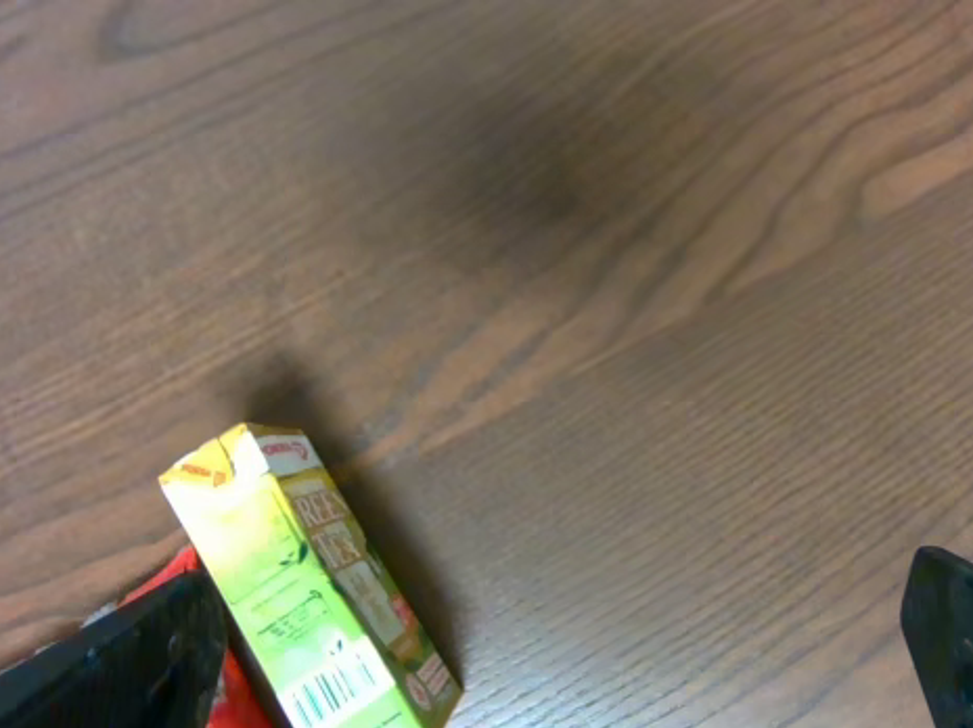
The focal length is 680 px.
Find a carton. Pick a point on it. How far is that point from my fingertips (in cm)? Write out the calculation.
Where the fingertips would meet: pixel (544, 623), depth ≈ 9.5 cm
Carton: pixel (365, 683), depth ≈ 22.8 cm
Ahead = object depth − fingertip depth = 22.8 − 9.5 = 13.3 cm
Right of the fingertips ≈ -6.1 cm
Down from the fingertips ≈ 7.0 cm
Total distance = √(ahead² + right² + down²) = √(13.3² + (-6.1)² + 7.0²) = 16.2 cm
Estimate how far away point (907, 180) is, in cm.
30.2
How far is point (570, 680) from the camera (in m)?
0.277
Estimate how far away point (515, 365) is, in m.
0.299
